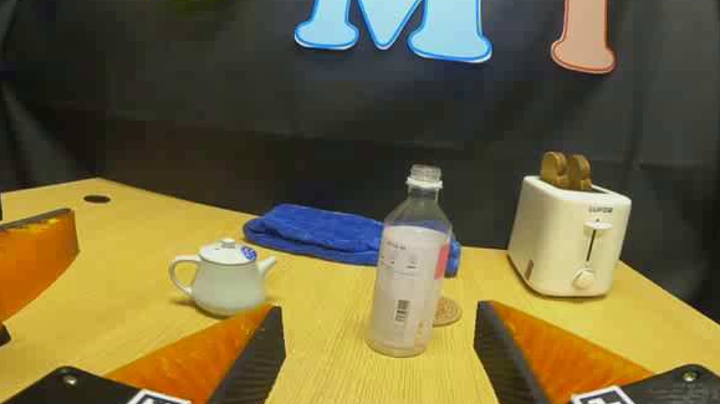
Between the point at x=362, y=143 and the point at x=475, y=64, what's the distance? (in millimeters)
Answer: Looks like 255 mm.
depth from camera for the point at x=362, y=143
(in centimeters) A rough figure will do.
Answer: Approximately 67 cm.
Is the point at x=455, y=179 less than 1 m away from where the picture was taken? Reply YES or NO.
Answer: YES
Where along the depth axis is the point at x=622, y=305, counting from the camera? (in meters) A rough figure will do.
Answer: 0.44 m from the camera.
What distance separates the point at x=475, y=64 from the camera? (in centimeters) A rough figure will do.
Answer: That's 63 cm.
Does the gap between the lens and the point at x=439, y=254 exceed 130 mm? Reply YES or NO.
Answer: YES
